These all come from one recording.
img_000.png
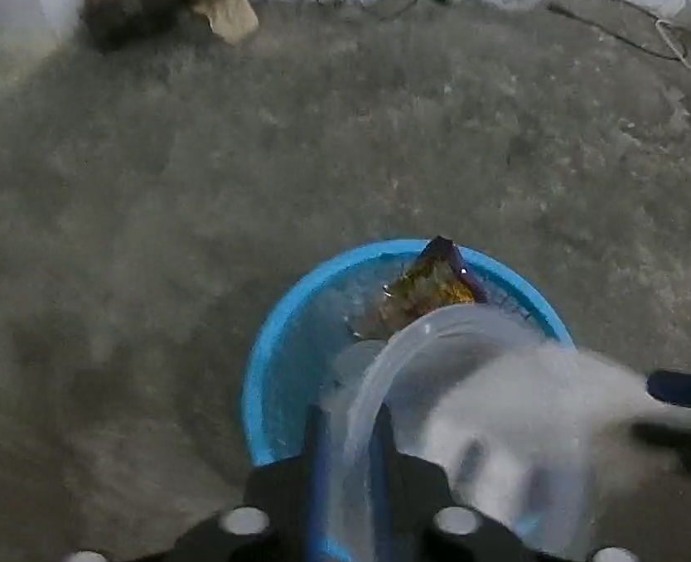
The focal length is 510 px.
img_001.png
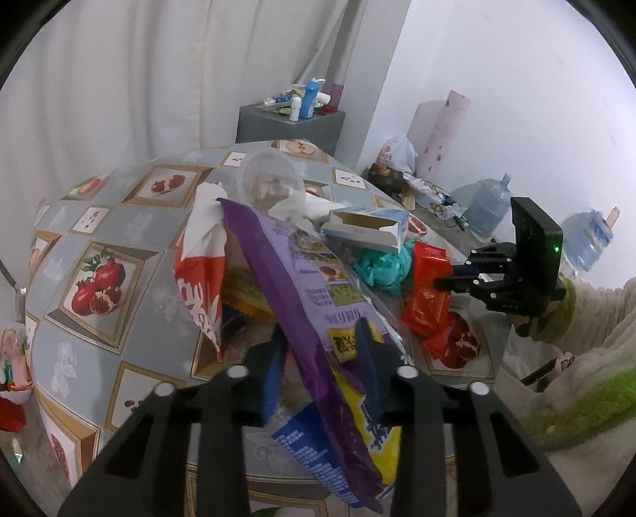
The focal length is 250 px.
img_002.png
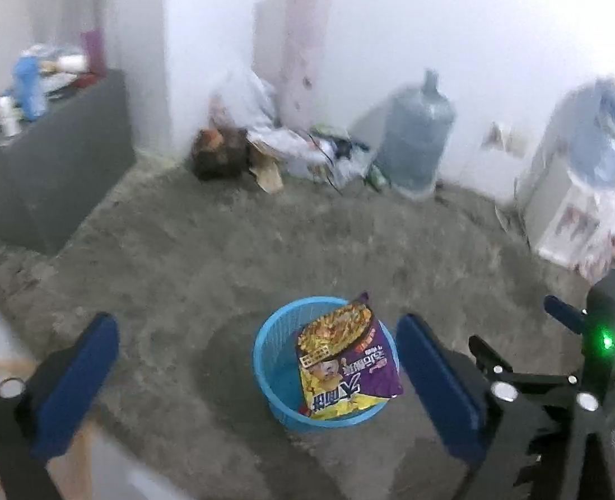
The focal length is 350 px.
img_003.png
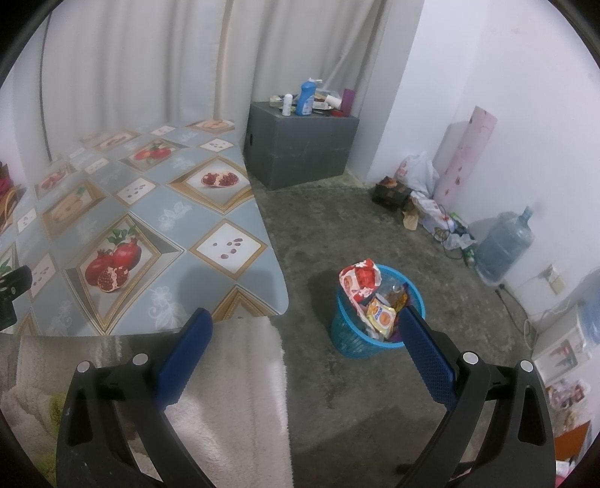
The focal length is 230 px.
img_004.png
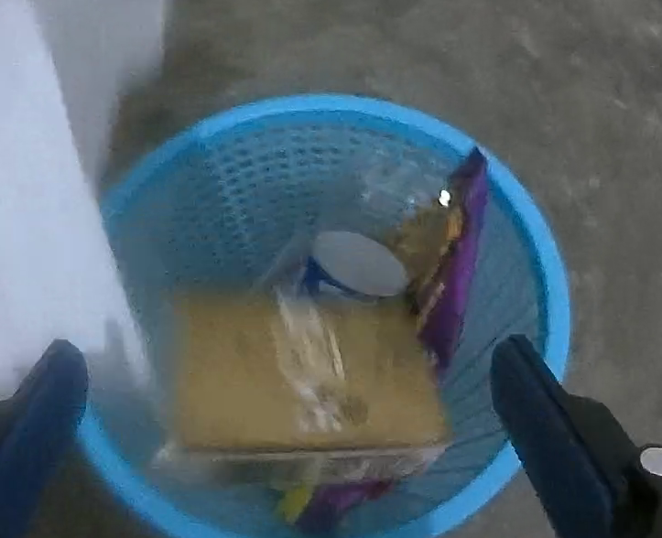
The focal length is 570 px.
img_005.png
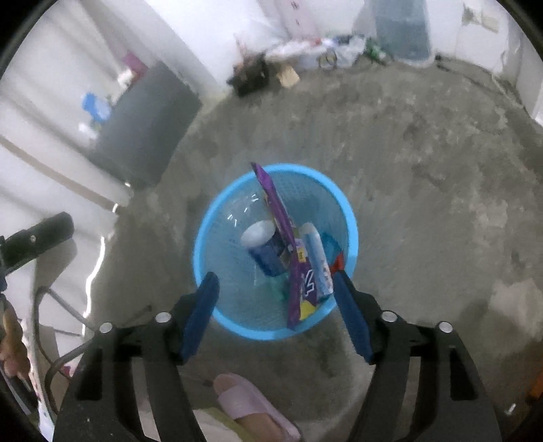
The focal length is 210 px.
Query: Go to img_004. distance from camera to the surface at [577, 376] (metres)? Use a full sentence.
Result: As far as I can tell, the surface at [577, 376] is 0.464m from the camera.
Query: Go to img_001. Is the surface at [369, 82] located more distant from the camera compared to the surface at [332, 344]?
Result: Yep.
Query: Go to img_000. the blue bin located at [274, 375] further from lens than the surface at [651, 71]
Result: Nope.
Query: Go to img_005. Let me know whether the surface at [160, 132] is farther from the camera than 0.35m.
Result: Yep.
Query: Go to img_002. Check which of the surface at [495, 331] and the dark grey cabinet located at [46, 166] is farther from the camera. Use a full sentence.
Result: Measured from the camera, the farther of the surface at [495, 331] and the dark grey cabinet located at [46, 166] is the surface at [495, 331].
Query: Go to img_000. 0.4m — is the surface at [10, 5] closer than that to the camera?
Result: Nope.
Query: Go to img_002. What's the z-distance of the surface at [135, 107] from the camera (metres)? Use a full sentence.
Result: The surface at [135, 107] appears at a camera distance of 1.076m.
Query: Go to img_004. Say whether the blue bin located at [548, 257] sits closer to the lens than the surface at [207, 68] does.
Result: Yep.
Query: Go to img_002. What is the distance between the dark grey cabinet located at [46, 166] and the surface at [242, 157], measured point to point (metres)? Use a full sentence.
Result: The segment joining the dark grey cabinet located at [46, 166] and the surface at [242, 157] has a length of 0.648m.
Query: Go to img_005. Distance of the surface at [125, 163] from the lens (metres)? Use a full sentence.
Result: The surface at [125, 163] lies at roughly 0.732m from the camera.
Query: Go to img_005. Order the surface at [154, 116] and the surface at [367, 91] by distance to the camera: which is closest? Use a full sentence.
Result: Measured from the camera, the closer of the surface at [154, 116] and the surface at [367, 91] is the surface at [367, 91].
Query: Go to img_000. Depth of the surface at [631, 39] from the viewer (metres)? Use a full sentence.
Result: The surface at [631, 39] appears at a camera distance of 0.931m.
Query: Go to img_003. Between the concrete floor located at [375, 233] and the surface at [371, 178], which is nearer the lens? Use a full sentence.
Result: In the comparison between the surface at [371, 178] and the concrete floor located at [375, 233], the closer to the camera is the concrete floor located at [375, 233].
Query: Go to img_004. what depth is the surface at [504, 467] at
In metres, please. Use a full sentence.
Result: The camera is separated from the surface at [504, 467] by 0.276m.
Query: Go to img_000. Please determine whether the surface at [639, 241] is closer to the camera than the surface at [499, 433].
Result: Nope.
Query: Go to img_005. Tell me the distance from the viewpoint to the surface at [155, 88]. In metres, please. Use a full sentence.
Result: The surface at [155, 88] appears at a camera distance of 0.726m.
